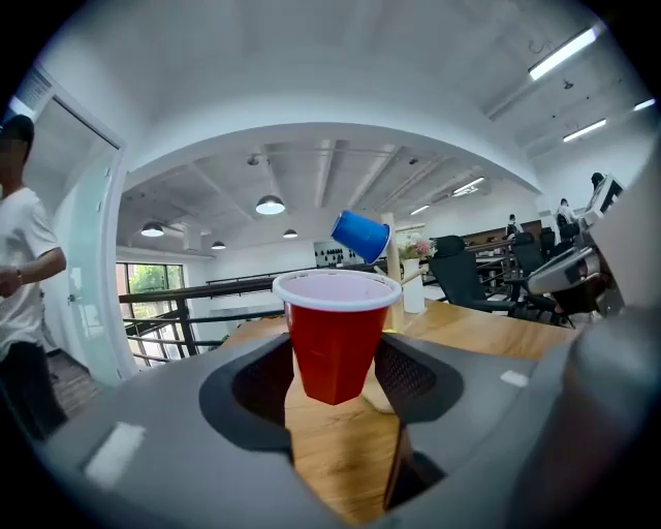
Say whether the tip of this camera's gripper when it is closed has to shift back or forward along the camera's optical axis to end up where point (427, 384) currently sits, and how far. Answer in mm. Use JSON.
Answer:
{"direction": "back", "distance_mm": 65}

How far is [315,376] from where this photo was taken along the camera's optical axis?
0.248ft

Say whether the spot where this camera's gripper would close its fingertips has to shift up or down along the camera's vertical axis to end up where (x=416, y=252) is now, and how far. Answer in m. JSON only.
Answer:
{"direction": "up", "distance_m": 0.082}

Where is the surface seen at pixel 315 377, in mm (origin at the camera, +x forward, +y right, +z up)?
(76, -10, -67)

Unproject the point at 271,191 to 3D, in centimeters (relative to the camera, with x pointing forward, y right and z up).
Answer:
(424.8, -183.6, 203.2)

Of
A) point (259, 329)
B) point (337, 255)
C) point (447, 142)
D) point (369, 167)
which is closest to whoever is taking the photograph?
point (259, 329)

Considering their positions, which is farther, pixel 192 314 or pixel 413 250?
pixel 192 314

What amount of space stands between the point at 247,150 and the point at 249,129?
2.179m

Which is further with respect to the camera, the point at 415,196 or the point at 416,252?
the point at 415,196

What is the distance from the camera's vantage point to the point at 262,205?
7.758ft

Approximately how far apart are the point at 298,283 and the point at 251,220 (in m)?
6.636

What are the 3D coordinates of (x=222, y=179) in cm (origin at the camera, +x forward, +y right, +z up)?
(305.3, -266.3, 194.8)

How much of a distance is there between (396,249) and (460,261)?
1.140 m

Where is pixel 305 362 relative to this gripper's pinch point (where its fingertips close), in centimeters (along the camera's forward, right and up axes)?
(-3.5, -2.3, -0.2)

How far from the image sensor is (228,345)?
1.572ft

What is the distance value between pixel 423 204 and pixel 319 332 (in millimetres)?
6984

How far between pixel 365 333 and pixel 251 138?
1535 mm

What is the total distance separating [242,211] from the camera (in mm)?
4671

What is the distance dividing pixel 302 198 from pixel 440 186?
5.036 m

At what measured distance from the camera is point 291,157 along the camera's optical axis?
3.173m

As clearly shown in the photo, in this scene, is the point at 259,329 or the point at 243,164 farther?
the point at 243,164

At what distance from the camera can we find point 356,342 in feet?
0.216

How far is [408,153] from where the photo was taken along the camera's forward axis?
3.027m

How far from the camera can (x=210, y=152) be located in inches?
38.05

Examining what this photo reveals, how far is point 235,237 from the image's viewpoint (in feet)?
18.741

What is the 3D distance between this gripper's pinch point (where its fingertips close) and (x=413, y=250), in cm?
58.7

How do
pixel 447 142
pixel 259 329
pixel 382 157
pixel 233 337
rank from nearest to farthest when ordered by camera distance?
pixel 233 337 → pixel 259 329 → pixel 447 142 → pixel 382 157
